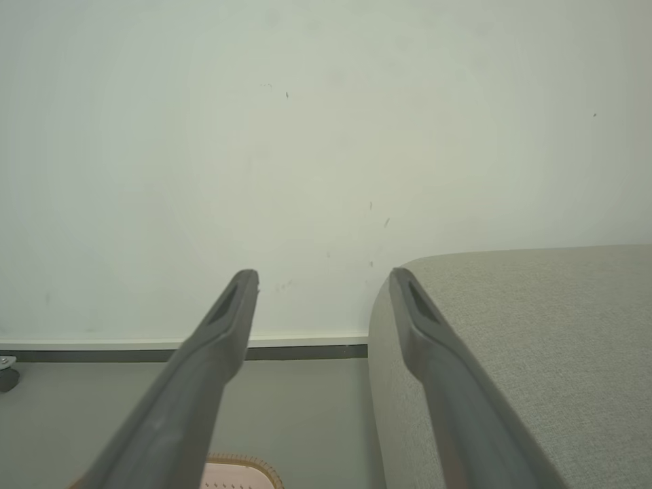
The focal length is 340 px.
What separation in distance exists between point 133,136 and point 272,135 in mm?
260

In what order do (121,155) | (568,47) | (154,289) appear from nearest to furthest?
(568,47), (121,155), (154,289)

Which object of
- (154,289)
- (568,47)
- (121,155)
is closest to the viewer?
(568,47)

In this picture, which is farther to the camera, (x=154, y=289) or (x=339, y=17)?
(x=154, y=289)

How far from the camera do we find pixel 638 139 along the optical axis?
0.58 m

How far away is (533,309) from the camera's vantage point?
0.35 meters

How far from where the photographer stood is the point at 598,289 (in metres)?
0.37

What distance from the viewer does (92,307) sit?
0.77 meters

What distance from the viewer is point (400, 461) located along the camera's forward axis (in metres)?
0.32

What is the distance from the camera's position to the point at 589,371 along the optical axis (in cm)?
26.4

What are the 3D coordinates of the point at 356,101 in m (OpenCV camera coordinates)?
(0.055, -0.250, 0.596)

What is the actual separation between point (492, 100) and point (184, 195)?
1.960ft

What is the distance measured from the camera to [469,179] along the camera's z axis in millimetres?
635

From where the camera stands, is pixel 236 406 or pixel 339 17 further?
pixel 236 406

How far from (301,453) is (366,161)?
1.828 ft

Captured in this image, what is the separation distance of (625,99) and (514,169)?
8.39 inches

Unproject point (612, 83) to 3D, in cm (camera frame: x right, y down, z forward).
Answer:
(49.6, -28.0, 55.3)

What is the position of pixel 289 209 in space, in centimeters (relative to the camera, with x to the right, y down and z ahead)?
(-7.2, -7.0, 67.1)

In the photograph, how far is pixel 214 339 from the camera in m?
0.08

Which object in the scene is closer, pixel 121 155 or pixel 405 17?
pixel 405 17

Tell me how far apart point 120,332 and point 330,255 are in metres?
0.55

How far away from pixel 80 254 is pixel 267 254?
0.41 meters

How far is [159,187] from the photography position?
0.66m
